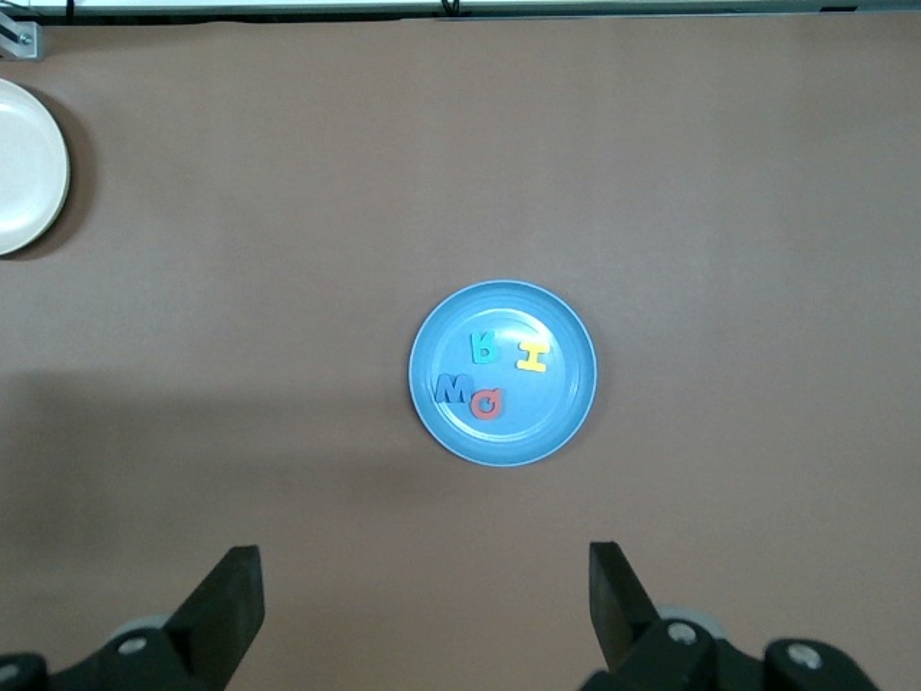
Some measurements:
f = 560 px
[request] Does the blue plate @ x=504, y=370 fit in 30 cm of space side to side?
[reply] Yes
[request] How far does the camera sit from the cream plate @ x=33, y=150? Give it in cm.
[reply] 62.8
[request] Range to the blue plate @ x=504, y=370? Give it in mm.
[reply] 608
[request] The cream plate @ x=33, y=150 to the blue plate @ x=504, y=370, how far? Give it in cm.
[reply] 58.9
